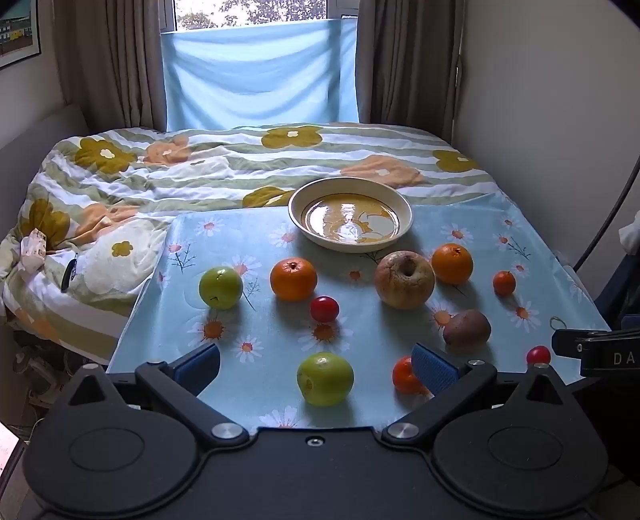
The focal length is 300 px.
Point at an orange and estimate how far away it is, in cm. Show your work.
Position in the image: (294, 279)
Endpoints: (270, 279), (317, 279)
Size in pixels = 317 − 270 = 47 px
Physical size ≈ 5.7 cm
Depth = focal length × physical size / size in pixels = 300 × 5.7 / 47 = 36.4 cm
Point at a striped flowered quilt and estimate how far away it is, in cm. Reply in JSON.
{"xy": [105, 195], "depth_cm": 90.5}
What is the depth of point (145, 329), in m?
0.318
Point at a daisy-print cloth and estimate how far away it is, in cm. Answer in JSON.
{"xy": [263, 338], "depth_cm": 33.5}
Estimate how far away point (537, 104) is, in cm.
74.2
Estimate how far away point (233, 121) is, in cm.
151.7
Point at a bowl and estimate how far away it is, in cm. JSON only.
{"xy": [350, 228], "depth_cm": 46.4}
